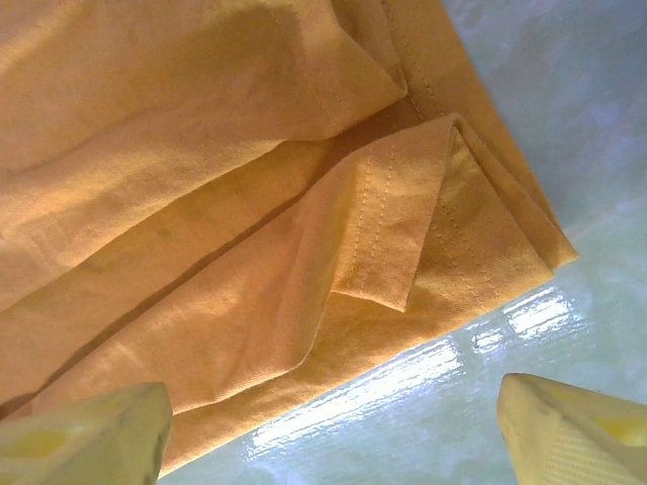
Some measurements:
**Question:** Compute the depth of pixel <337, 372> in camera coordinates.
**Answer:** Approximately 152 millimetres.

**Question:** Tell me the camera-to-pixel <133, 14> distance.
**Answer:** Approximately 133 millimetres.

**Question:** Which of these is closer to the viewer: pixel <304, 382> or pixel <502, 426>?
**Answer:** Pixel <502, 426>.

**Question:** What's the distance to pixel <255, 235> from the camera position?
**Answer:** Approximately 145 millimetres.

